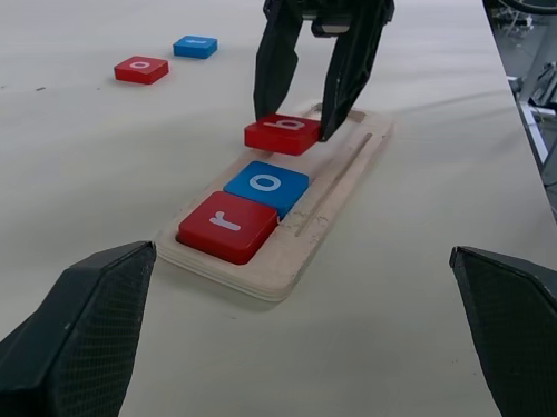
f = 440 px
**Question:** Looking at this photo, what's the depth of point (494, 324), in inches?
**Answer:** approx. 3.3in

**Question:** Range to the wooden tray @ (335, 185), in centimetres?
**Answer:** approx. 22.5cm

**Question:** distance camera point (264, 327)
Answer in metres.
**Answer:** approx. 0.155m

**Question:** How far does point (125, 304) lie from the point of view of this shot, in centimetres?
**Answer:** approx. 8.2cm

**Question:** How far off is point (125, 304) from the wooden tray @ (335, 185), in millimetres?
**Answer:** approx. 158mm

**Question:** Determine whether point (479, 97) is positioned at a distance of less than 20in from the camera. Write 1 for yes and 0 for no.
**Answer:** 1

